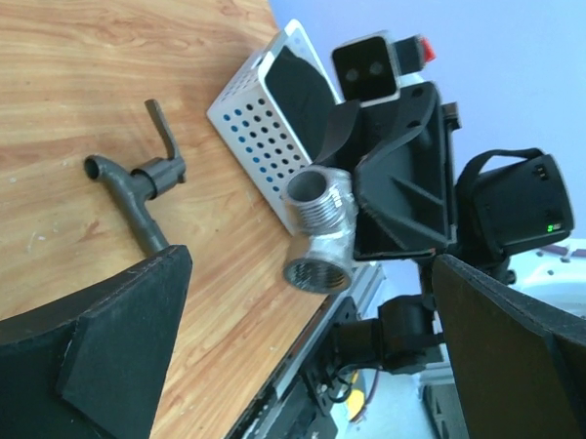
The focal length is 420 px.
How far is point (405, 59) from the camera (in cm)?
28.9
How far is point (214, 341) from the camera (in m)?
0.380
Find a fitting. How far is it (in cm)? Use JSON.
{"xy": [319, 226], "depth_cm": 14.4}
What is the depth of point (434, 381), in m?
0.886
